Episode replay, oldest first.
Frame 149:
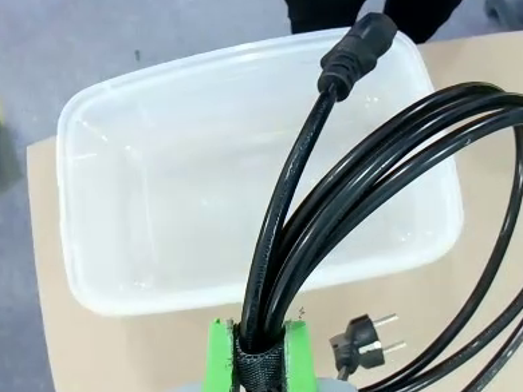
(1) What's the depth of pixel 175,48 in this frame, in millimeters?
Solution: 1592mm
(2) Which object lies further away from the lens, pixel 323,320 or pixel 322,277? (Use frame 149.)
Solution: Pixel 323,320
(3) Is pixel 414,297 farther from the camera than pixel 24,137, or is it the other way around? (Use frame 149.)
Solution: Pixel 24,137
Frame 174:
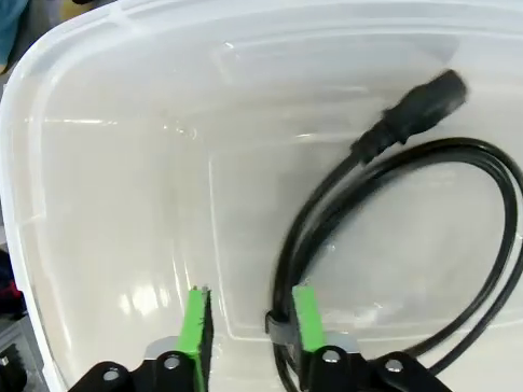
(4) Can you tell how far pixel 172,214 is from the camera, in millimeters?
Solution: 213mm
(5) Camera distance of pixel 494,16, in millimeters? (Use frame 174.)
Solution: 102mm
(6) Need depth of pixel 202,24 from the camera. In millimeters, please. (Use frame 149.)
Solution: 1603mm
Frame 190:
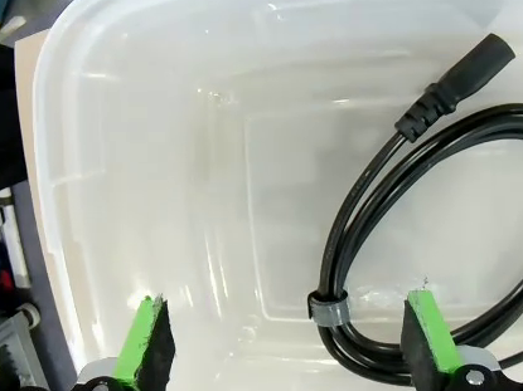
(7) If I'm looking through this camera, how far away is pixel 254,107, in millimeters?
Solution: 229mm
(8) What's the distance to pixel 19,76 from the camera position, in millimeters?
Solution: 268mm
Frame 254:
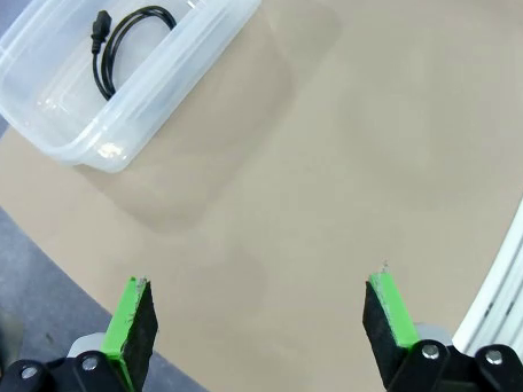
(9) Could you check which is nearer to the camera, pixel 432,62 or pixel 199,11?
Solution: Pixel 199,11
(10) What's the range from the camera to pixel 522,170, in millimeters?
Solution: 397mm
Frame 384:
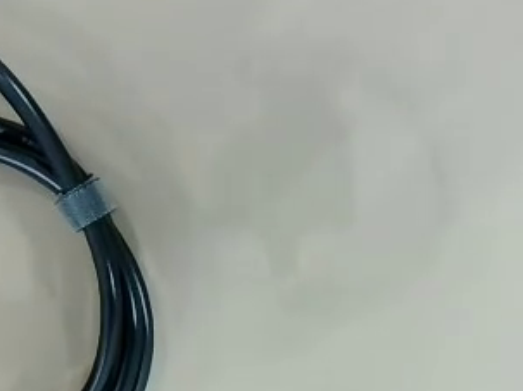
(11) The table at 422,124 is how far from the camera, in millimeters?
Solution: 222mm
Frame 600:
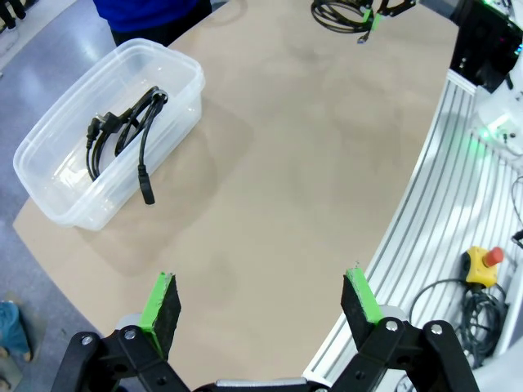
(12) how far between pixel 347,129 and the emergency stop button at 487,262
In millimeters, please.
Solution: 421mm
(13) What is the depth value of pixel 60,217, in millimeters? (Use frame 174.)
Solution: 131mm
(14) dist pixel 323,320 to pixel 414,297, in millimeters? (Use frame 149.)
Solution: 94mm
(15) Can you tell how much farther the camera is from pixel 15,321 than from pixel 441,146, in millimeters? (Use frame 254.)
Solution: 962mm
